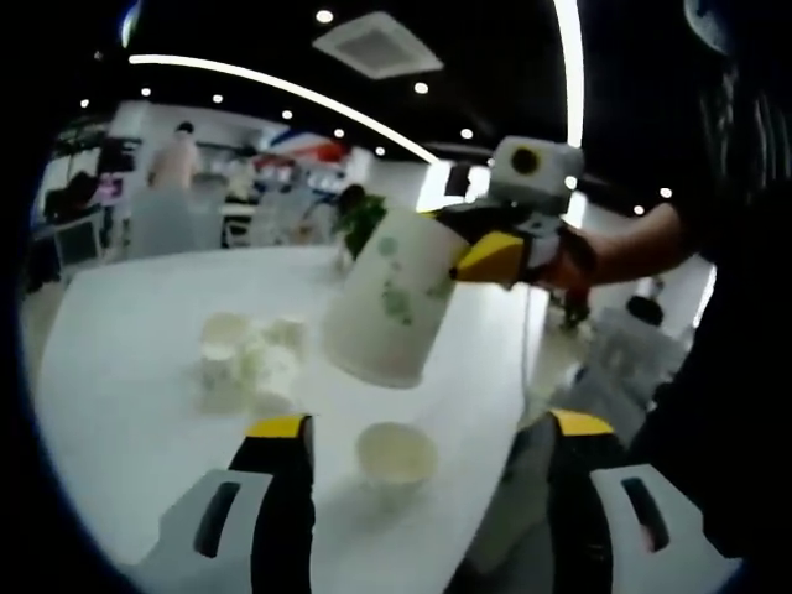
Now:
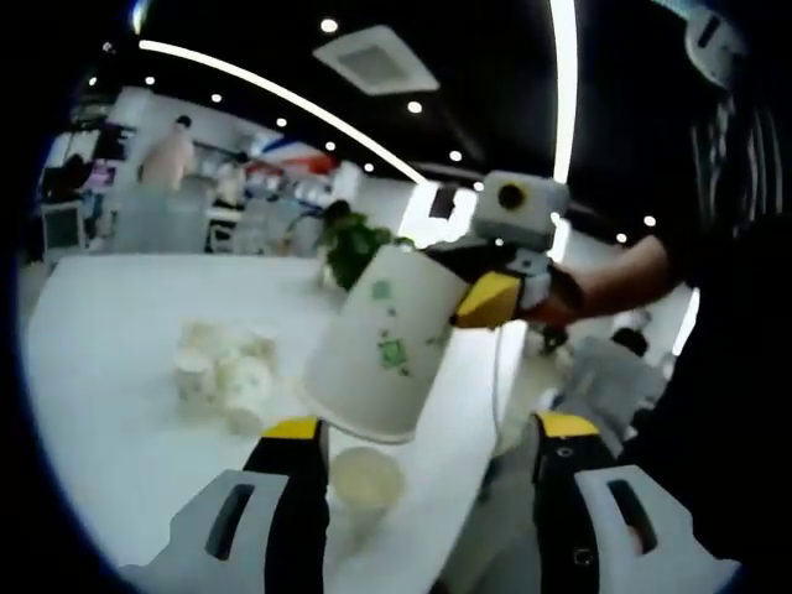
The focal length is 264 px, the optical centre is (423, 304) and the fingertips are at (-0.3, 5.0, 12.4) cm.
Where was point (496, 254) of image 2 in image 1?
[507, 215]
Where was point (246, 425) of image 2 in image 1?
[275, 407]
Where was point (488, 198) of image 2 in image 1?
[501, 164]
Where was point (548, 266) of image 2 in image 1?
[559, 228]
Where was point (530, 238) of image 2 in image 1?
[543, 199]
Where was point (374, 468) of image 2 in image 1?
[403, 444]
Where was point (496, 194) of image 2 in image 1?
[509, 159]
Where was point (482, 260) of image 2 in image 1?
[490, 220]
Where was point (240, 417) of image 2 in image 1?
[268, 401]
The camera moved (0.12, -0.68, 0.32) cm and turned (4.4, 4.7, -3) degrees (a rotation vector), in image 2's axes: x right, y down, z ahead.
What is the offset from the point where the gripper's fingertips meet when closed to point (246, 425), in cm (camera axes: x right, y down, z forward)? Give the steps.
Same point in image 1: (275, 407)
Lens distortion: too large to triangulate
Estimated depth ~ 24.4 cm
Right of the camera ~ -21.6 cm
Down from the camera ~ 14.7 cm
Offset = (right, down, depth) - fingertips = (-21.6, 14.7, 24.4) - (-0.3, 5.0, 12.4) = (-21.3, 9.7, 12.0) cm
Would the fingertips close on that exact spot? no
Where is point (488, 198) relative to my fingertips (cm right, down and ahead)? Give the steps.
Same point in image 1: (501, 164)
Lens distortion: too large to triangulate
Estimated depth ~ 21.6 cm
Right of the camera ~ 5.7 cm
Down from the camera ~ -9.4 cm
Offset = (right, down, depth) - fingertips = (5.7, -9.4, 21.6) - (-0.3, 5.0, 12.4) = (6.0, -14.4, 9.2) cm
Would the fingertips close on that exact spot? no
